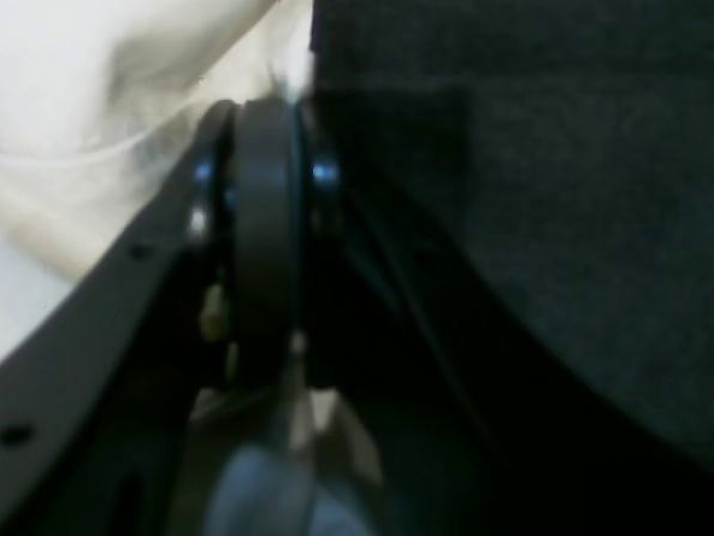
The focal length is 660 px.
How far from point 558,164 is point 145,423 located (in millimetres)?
86

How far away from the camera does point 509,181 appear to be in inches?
4.86

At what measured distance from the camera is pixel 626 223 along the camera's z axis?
12.7cm

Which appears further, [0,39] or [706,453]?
[706,453]

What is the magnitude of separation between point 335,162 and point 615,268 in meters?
0.063

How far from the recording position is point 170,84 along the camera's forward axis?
110 mm

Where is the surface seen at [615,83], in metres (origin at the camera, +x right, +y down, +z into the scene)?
(0.045, -0.033, 0.119)

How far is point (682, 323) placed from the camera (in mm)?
135

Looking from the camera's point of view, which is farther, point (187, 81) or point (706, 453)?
point (706, 453)

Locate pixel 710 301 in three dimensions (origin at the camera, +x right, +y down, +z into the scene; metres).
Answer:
(0.066, 0.006, 0.134)

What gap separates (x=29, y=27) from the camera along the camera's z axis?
0.104 m

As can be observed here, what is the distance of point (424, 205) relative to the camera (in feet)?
0.405

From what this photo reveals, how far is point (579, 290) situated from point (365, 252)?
0.200ft

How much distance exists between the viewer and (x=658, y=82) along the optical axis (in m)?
0.119

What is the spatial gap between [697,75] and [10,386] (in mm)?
118

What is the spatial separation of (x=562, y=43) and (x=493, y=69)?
0.012 meters

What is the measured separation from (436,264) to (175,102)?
2.30 inches

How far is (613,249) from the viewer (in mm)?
129

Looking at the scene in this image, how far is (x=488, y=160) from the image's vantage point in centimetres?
12.2

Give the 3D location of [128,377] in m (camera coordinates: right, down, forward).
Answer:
(-0.023, 0.011, 0.065)
